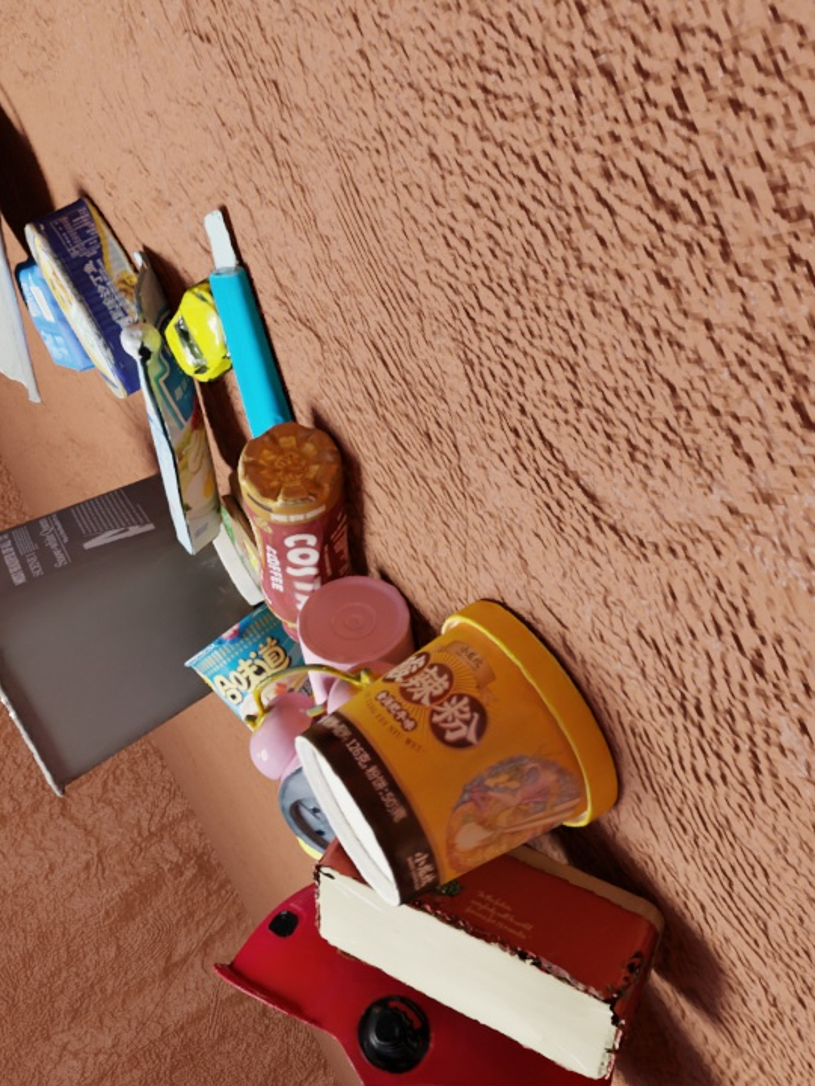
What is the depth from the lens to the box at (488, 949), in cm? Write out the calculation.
Opposite edges: (321, 858), (637, 998)
Physical size parallel to the image plane ≈ 17.6 cm
Size in pixels = sqrt((637 - 321)^2 + (998 - 858)^2) = 346 px
Focal length ≈ 1380 px
Distance from the camera = focal length * physical size / size in pixels = 1380 * 17.6 / 346 = 70.2 cm
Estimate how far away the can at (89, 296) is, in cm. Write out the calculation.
Opposite edges: (42, 217), (140, 388)
Physical size parallel to the image plane ≈ 14.4 cm
Size in pixels = sqrt((140 - 42)^2 + (388 - 217)^2) = 197 px
Distance from the camera = focal length * physical size / size in pixels = 1380 * 14.4 / 197 = 100.9 cm
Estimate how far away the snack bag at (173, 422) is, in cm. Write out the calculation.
Opposite edges: (138, 258), (215, 539)
Physical size parallel to the image plane ≈ 19.9 cm
Size in pixels = sqrt((215 - 138)^2 + (539 - 258)^2) = 291 px
Distance from the camera = focal length * physical size / size in pixels = 1380 * 19.9 / 291 = 94.4 cm
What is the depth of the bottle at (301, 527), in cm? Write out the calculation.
Opposite edges: (255, 437), (295, 635)
Physical size parallel to the image plane ≈ 12.1 cm
Size in pixels = sqrt((295 - 255)^2 + (635 - 437)^2) = 202 px
Distance from the camera = focal length * physical size / size in pixels = 1380 * 12.1 / 202 = 82.7 cm
